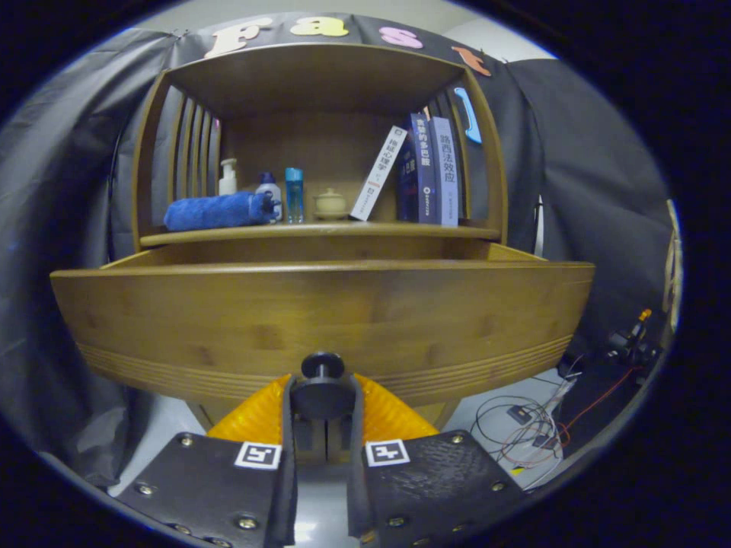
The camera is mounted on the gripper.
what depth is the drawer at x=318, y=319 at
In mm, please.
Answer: About 135 mm.
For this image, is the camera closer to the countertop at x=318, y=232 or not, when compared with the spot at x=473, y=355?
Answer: no
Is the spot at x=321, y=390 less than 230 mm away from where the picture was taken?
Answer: yes
